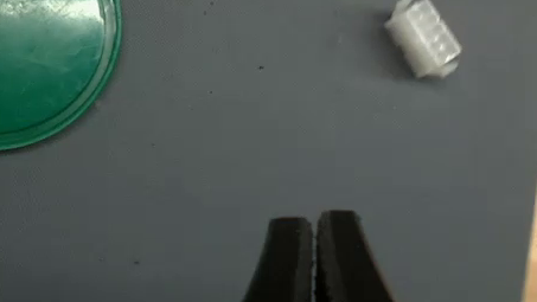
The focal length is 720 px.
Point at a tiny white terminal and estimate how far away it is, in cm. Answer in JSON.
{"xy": [424, 38], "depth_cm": 25.2}
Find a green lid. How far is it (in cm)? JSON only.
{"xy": [0, 23], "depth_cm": 25.2}
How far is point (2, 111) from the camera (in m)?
0.249
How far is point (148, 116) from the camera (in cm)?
25.8
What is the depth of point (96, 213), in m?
0.253
